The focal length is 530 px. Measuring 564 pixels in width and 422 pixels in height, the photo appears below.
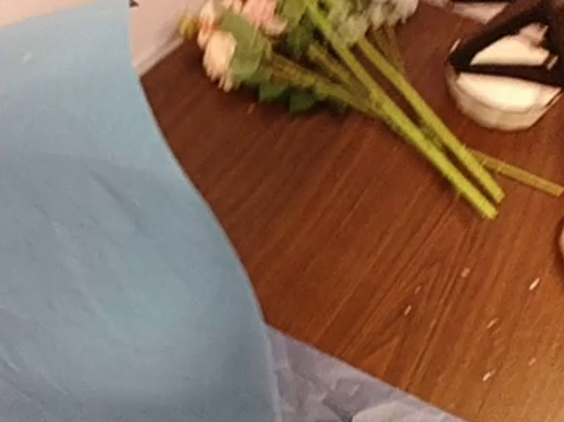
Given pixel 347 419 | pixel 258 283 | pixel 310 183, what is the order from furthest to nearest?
pixel 310 183 → pixel 258 283 → pixel 347 419

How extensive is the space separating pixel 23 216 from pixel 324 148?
411 mm

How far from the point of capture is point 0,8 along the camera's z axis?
1.547 feet

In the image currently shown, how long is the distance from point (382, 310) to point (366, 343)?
0.034m

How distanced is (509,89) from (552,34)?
0.310 meters

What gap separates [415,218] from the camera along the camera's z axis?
1.661 ft

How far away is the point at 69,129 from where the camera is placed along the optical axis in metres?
0.180

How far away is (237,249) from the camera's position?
0.499m

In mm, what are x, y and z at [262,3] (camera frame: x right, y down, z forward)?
(-25, -261, 640)

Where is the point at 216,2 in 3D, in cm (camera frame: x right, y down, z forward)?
(-8.1, -25.7, 62.2)

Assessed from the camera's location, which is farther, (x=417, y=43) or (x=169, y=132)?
(x=417, y=43)

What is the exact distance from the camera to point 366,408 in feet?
1.318

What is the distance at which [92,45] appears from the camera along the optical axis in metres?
0.176

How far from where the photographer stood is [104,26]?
17.6 centimetres

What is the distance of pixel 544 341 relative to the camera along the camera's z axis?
0.422 metres

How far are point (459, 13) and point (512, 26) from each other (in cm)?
48.5

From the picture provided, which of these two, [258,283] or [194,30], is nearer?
[258,283]

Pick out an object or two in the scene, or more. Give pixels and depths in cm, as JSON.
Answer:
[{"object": "paper", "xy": [54, 275], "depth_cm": 19.1}]
